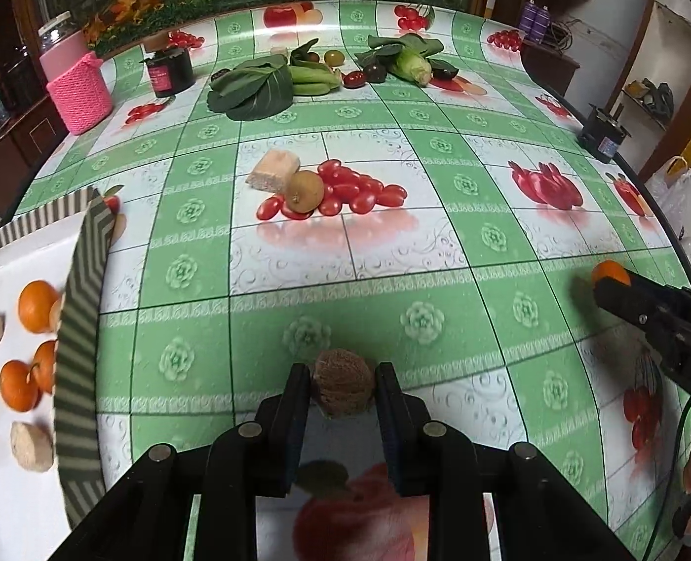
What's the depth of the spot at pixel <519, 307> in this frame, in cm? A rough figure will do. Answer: Estimated at 16 centimetres.
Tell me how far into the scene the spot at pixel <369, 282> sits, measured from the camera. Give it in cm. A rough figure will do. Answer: It's roughly 16 centimetres from the lens.
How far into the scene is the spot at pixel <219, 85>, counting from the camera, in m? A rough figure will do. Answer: Roughly 0.24 metres.
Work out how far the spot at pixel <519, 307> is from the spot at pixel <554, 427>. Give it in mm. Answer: I get 72 millimetres.
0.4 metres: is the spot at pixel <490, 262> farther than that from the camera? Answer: no
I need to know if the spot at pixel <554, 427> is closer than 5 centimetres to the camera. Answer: no
